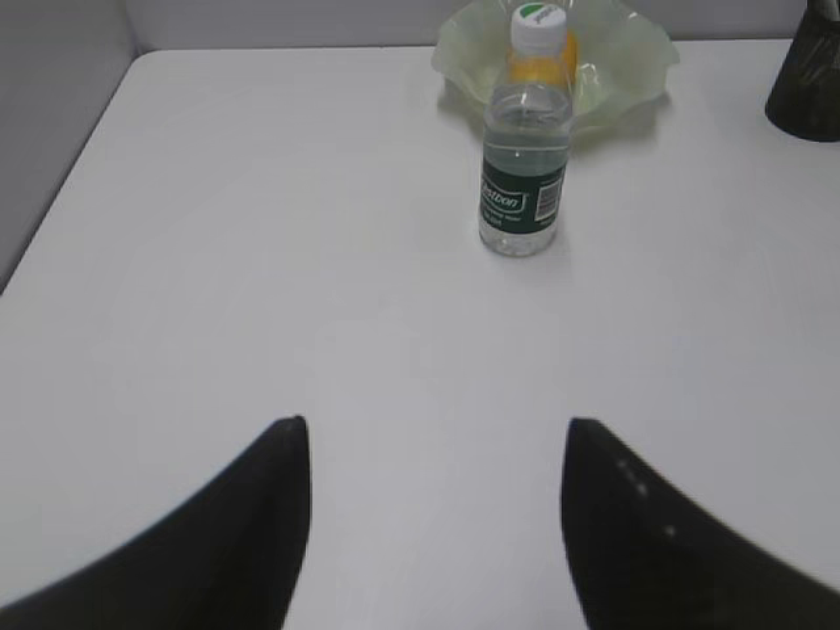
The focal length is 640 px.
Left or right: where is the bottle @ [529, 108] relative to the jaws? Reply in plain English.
Right, I think.

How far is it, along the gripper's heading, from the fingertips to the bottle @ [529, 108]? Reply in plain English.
Still 12.5 in.

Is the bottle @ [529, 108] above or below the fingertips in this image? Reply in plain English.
The bottle @ [529, 108] appears above the fingertips in the image.

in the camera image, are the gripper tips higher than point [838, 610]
Yes.

